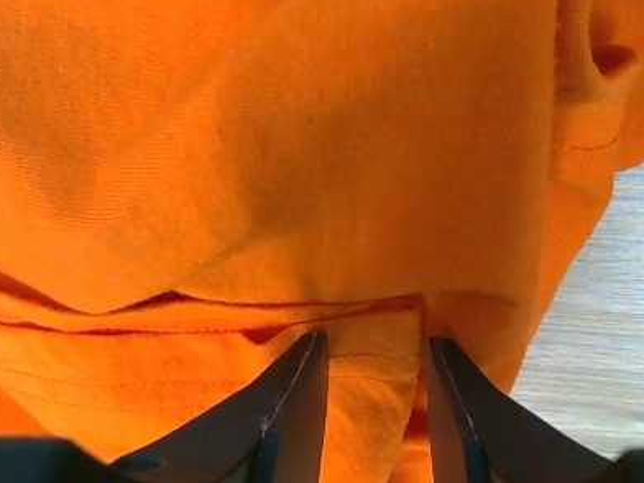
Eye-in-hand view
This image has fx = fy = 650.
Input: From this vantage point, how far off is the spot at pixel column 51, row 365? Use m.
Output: Roughly 0.170 m
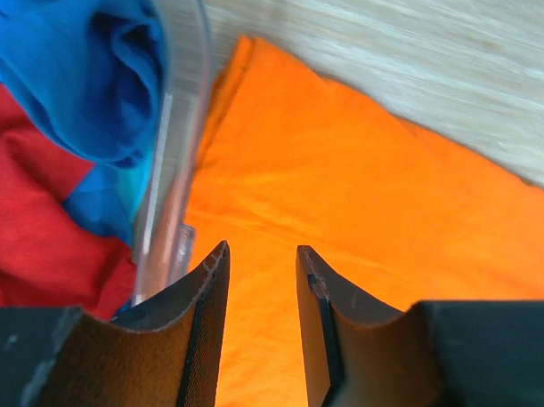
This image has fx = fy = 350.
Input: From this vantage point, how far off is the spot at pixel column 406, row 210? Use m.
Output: Roughly 0.241 m
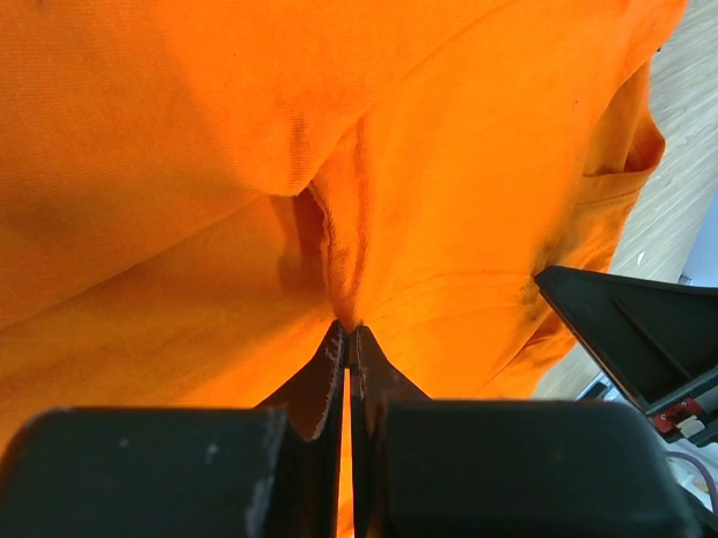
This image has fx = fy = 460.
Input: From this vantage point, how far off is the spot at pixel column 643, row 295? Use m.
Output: Roughly 0.220 m
